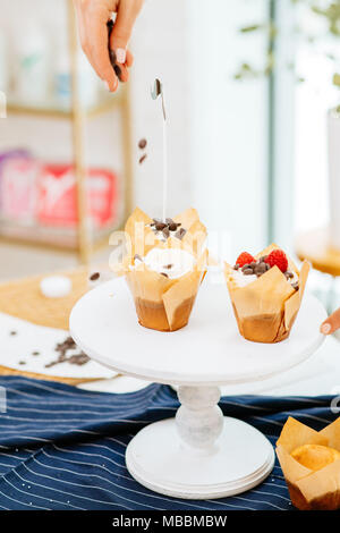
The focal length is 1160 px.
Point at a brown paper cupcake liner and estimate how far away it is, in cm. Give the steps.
Position in the image: (266, 302)
Edges: (247, 339), (290, 259)
Size in the image = sqrt((290 - 247)**2 + (339 - 259)**2) = 91 px
True size ~ 9.1 cm
Depth = focal length * true size / size in the image = 1160 * 9.1 / 91 = 116.0 cm
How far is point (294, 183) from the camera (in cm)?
267.6
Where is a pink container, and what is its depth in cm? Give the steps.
Position in the image: (67, 200)
Edges: (39, 195), (116, 197)
Size in the image = sqrt((116 - 39)**2 + (197 - 195)**2) = 77 px
True size ~ 17.4 cm
Depth = focal length * true size / size in the image = 1160 * 17.4 / 77 = 262.1 cm
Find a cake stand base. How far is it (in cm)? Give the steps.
Position in the image: (200, 465)
Edges: (126, 460), (273, 460)
Size in the image = 273 - 126 = 147 px
True size ~ 15.5 cm
Depth = focal length * true size / size in the image = 1160 * 15.5 / 147 = 122.3 cm
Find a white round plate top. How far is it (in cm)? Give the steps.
Position in the image: (190, 343)
Edges: (70, 329), (315, 349)
Size in the image = sqrt((315 - 70)**2 + (349 - 329)**2) = 246 px
True size ~ 24.4 cm
Depth = focal length * true size / size in the image = 1160 * 24.4 / 246 = 115.1 cm
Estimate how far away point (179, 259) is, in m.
1.189
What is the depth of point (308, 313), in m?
1.220
